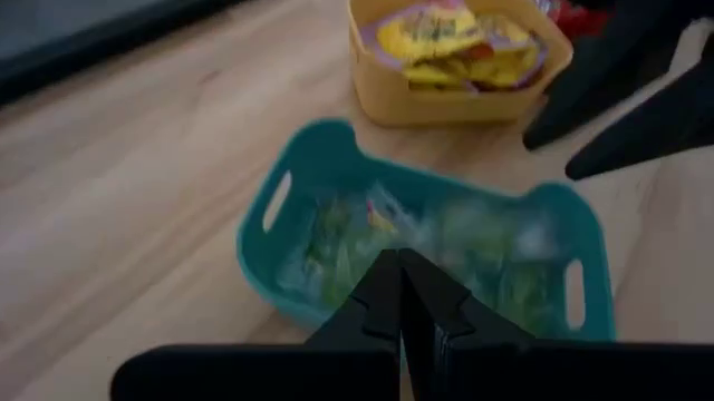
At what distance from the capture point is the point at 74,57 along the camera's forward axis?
0.863 feet

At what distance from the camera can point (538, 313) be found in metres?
0.176

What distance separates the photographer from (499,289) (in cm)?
18.1

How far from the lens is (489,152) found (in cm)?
27.2

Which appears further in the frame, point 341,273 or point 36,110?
point 36,110

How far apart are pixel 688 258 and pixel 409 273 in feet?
0.846

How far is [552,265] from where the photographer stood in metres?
0.181

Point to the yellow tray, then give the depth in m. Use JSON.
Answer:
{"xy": [457, 60], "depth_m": 0.242}

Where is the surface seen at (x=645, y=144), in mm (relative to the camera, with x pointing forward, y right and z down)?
(119, 95, -20)

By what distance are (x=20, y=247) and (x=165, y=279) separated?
8.1 cm

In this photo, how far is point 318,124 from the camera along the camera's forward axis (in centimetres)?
18.4

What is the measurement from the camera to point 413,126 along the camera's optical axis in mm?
278

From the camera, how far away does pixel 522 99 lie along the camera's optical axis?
25.9 cm

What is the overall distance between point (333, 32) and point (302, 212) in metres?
0.212

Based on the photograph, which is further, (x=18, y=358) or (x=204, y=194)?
(x=204, y=194)

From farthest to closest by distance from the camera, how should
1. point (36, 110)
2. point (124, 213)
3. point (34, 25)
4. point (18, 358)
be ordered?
point (34, 25), point (36, 110), point (124, 213), point (18, 358)

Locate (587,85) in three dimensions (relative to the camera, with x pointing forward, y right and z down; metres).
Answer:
(0.127, 0.081, -0.042)

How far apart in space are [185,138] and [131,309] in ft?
0.388
